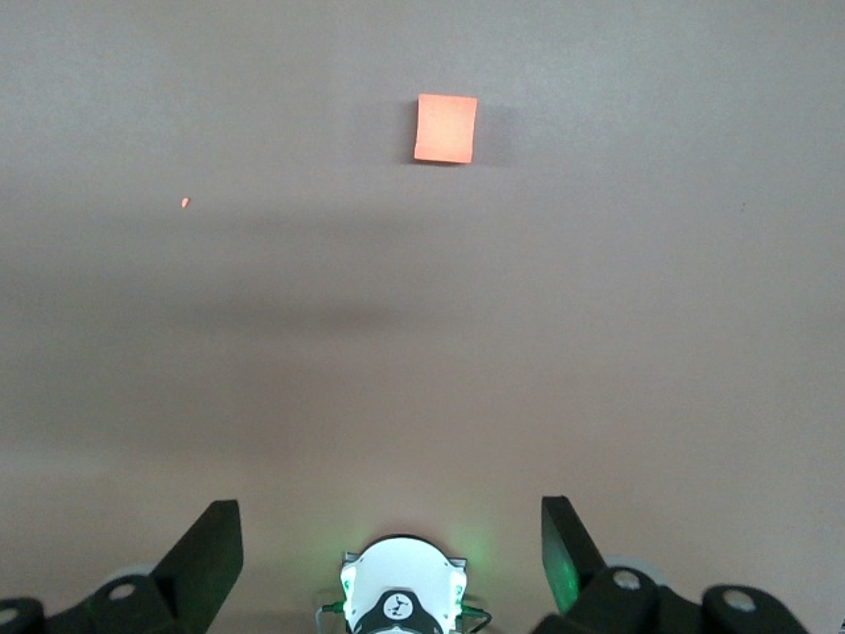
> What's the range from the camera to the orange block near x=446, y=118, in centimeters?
roughly 52.1cm
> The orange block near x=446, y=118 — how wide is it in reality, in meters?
roughly 0.057m
